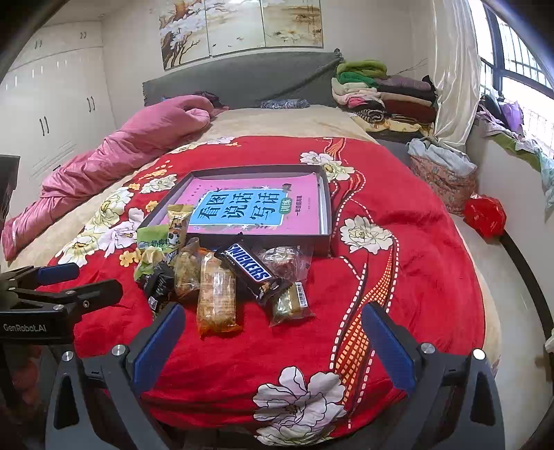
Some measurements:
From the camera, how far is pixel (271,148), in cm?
60.7 cm
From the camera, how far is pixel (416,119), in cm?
124.7 cm
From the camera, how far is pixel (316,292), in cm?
22.8 cm
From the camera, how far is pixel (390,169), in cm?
44.1 cm
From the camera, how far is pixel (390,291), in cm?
22.1 cm
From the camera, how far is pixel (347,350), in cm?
17.9 cm
